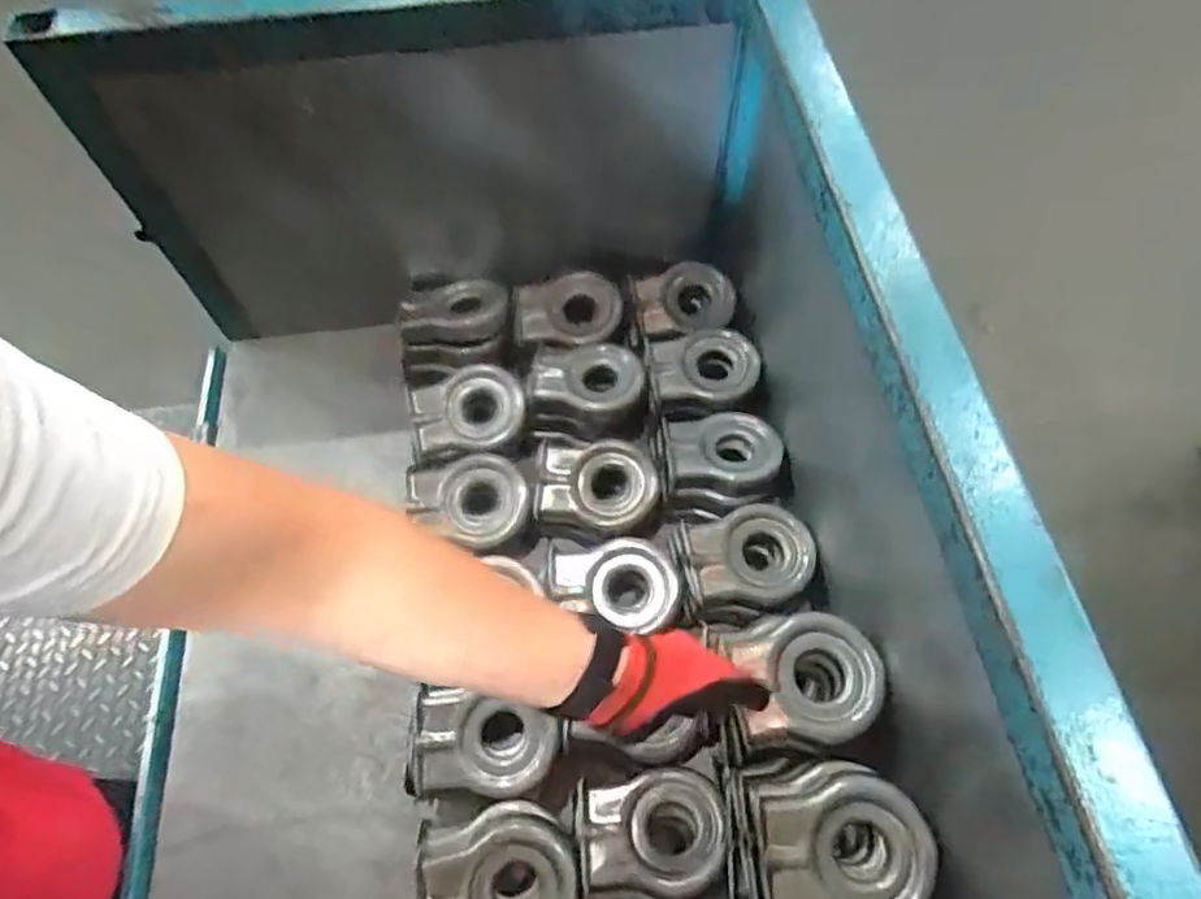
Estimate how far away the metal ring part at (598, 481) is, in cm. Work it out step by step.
Edges: (536, 489), (661, 488)
Physical size ≈ 12.8 cm
Size in the image = sqrt((661 - 536)^2 + (489 - 488)^2) = 125 px
Focal length ≈ 730 px
Depth = focal length * physical size / size in the image = 730 * 12.8 / 125 = 74.8 cm
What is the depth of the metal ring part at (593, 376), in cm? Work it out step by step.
Edges: (527, 380), (645, 380)
Physical size ≈ 13.1 cm
Size in the image = 645 - 527 = 118 px
Depth = focal length * physical size / size in the image = 730 * 13.1 / 118 = 81.0 cm
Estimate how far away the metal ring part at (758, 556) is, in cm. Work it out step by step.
Edges: (684, 556), (817, 555)
Physical size ≈ 12.9 cm
Size in the image = sqrt((817 - 684)^2 + (556 - 555)^2) = 133 px
Depth = focal length * physical size / size in the image = 730 * 12.9 / 133 = 70.8 cm
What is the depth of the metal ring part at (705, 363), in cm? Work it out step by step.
Edges: (649, 366), (762, 366)
Physical size ≈ 12.6 cm
Size in the image = 762 - 649 = 113 px
Depth = focal length * physical size / size in the image = 730 * 12.6 / 113 = 81.4 cm
